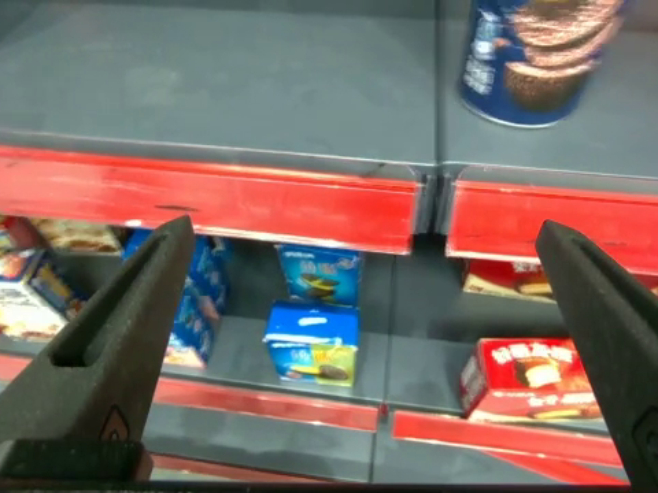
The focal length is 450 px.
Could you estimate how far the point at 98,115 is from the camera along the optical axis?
0.861 feet

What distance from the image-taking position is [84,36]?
0.313 m

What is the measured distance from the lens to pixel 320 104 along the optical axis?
25.5 centimetres

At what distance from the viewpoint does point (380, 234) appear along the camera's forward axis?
0.242 metres

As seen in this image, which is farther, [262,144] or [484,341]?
[484,341]

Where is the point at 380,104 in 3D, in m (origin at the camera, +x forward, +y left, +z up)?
(0.252, -0.029, 0.080)

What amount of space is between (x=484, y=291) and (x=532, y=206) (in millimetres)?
420

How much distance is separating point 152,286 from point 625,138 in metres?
0.233

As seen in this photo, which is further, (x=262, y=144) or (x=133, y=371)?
(x=262, y=144)

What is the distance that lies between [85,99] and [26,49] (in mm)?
82

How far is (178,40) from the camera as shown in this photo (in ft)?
0.994

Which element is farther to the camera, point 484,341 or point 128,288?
point 484,341

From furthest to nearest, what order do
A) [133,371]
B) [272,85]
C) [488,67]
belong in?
[272,85], [488,67], [133,371]

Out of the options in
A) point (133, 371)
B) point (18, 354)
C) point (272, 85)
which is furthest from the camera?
point (18, 354)

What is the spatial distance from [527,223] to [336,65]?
149 mm

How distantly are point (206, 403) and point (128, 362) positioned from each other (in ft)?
1.738

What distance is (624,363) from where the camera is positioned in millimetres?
86

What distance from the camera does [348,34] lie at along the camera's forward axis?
294 mm

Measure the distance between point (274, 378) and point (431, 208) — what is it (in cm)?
39.5

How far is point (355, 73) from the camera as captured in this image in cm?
27.0

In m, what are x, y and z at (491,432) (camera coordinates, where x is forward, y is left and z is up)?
(0.522, -0.191, -0.218)

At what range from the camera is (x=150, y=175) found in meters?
0.245

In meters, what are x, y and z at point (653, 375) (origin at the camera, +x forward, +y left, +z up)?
(0.077, -0.057, -0.023)
